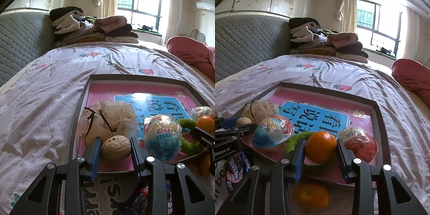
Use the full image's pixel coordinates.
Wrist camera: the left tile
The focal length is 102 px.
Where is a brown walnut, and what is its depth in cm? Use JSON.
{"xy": [116, 148], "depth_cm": 9.8}
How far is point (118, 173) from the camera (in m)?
0.09
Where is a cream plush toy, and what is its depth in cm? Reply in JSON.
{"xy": [116, 115], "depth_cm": 13.2}
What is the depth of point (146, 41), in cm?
221.3
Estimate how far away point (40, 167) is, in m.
0.11
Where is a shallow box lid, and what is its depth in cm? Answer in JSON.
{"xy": [136, 77], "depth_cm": 26.4}
